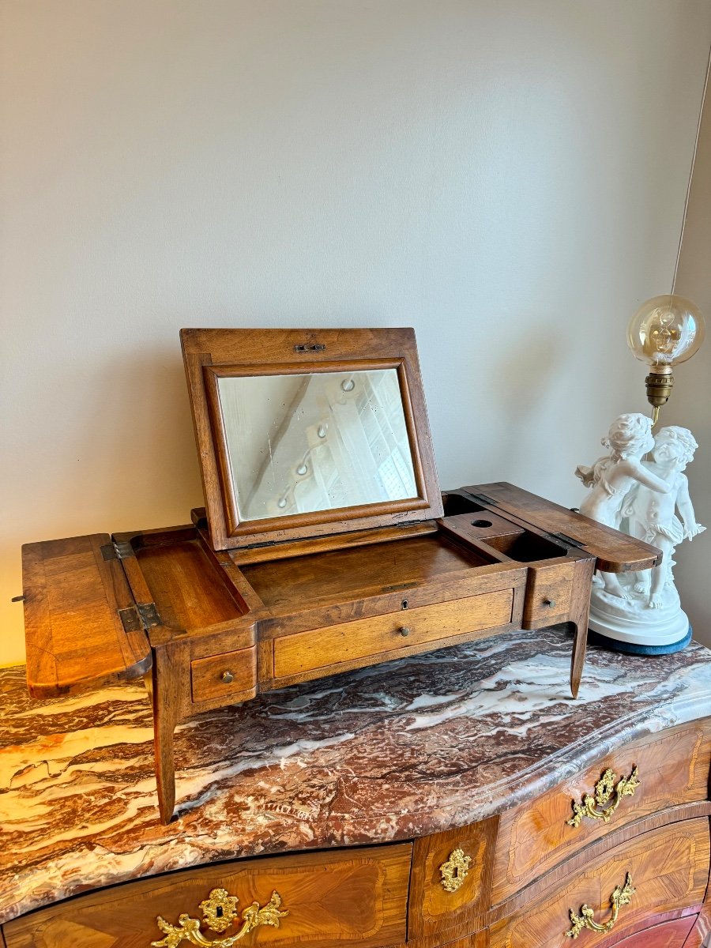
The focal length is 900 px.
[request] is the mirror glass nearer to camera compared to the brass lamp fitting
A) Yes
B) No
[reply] A)
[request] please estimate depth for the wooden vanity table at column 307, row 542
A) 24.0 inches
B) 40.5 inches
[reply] B)
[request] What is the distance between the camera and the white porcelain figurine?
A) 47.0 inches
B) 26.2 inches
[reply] A)
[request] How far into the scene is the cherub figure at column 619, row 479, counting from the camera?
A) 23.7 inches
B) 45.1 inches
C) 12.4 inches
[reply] B)
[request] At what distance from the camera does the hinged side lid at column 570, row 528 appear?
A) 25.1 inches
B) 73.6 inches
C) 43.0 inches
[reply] C)
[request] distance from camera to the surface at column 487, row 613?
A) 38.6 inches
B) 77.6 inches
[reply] A)
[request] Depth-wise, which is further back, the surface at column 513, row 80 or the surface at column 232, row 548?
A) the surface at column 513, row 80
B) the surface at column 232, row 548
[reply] A)
